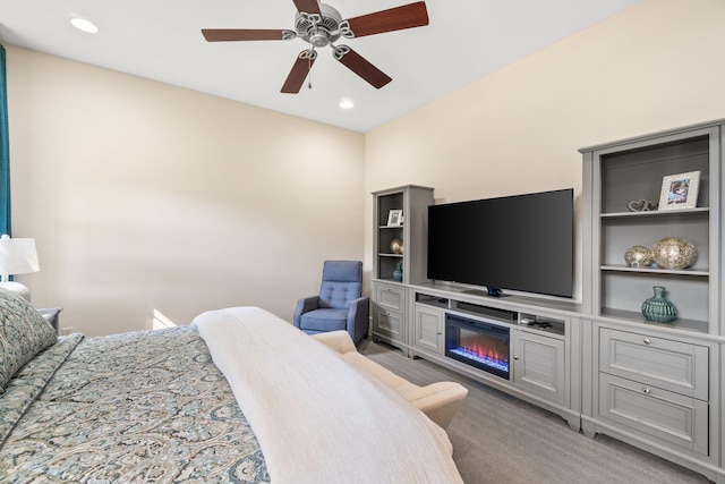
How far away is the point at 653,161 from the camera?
2141mm

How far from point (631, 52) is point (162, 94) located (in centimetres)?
426

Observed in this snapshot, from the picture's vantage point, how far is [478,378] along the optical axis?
278 cm

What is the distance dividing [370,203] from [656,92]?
3285 mm

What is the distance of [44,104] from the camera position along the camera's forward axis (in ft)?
9.30

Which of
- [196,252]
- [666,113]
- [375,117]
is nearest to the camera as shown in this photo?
[666,113]

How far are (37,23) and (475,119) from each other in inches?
153

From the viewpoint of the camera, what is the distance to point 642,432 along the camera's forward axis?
189cm

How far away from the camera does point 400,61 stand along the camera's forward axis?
9.68 feet

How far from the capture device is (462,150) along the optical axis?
3484 millimetres

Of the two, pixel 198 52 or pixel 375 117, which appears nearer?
pixel 198 52

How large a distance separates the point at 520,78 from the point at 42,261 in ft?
15.5

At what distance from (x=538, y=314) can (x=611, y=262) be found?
2.13ft

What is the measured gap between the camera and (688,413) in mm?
1748

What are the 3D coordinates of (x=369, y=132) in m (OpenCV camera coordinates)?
(0.11, -1.69, 4.80)

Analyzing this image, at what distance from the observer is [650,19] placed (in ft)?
7.22

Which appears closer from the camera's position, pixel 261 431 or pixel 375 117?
pixel 261 431

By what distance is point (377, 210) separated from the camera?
4.08 metres

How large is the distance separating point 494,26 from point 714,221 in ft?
6.46

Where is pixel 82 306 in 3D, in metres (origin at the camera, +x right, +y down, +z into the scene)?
(-2.69, 0.62, 3.00)

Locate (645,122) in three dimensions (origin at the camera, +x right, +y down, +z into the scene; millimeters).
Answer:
(2028, -853, 2244)

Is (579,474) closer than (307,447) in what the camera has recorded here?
No

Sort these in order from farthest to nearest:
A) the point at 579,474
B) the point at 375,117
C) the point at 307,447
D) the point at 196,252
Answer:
the point at 375,117 → the point at 196,252 → the point at 579,474 → the point at 307,447
